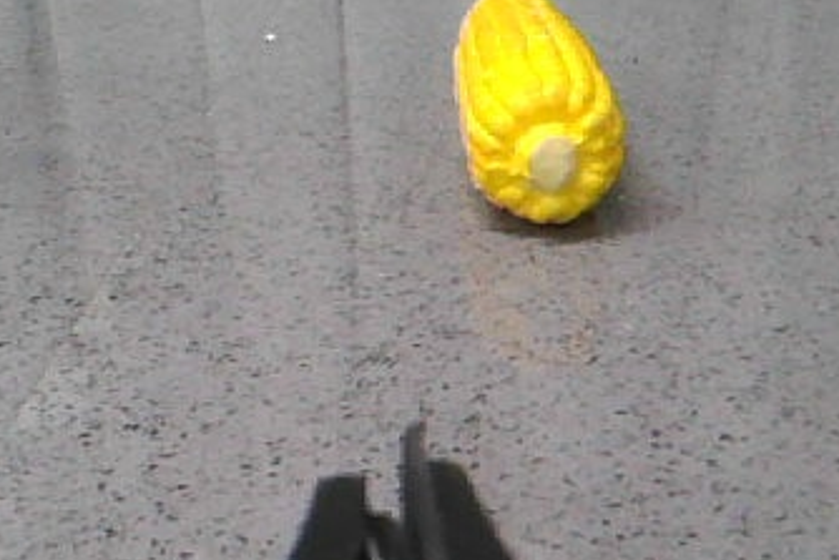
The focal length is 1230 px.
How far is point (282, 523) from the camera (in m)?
0.256
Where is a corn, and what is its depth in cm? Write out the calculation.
Pixel: (538, 104)
Endpoints: (461, 114), (615, 93)
Span in pixels = sqrt((615 - 461)^2 + (114 - 93)^2) = 155 px
Real span: about 4.7 cm
Distance = focal length * real span / span in pixels = 1230 * 4.7 / 155 = 37.3 cm
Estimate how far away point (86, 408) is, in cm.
29.8
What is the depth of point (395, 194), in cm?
40.9
